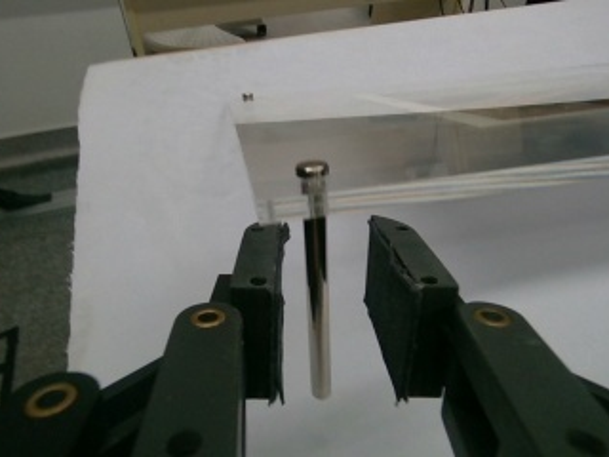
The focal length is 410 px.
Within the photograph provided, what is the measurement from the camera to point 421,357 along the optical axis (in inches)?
3.13

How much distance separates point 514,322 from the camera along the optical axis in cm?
6.9

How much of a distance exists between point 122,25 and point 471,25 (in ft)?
3.59

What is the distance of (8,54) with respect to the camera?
1079 millimetres

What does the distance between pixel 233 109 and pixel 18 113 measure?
1.21 metres

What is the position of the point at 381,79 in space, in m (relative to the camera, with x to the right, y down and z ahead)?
(0.063, -0.124, 0.346)

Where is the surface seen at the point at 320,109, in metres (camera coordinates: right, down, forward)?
(0.012, -0.088, 0.308)

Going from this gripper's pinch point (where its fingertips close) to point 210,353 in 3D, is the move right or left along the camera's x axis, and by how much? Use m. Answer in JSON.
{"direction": "left", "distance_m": 0.018}

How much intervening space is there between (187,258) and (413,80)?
246 mm

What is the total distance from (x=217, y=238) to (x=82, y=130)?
0.512ft

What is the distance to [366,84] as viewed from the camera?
0.34 m

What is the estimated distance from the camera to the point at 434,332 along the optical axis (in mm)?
78

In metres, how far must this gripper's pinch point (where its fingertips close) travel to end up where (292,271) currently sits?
0.08

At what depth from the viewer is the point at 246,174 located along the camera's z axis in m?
0.25

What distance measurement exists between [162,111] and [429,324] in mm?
283

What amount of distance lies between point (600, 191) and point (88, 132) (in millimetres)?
327

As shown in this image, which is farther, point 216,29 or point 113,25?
point 216,29

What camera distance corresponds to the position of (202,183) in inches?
9.59

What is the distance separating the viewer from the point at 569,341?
170 mm

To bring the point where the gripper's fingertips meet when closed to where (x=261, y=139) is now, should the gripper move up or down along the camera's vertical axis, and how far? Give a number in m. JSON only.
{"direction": "up", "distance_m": 0.066}

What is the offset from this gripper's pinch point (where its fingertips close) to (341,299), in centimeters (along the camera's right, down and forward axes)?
(1.2, 2.4, 7.0)

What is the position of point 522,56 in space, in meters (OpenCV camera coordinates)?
(0.197, -0.156, 0.382)

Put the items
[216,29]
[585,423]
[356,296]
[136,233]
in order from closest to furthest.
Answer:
[585,423], [356,296], [136,233], [216,29]

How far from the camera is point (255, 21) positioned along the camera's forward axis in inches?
81.67

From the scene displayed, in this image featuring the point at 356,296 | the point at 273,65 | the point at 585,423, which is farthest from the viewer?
the point at 273,65

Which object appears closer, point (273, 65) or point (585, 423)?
point (585, 423)

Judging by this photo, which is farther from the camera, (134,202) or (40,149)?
(40,149)
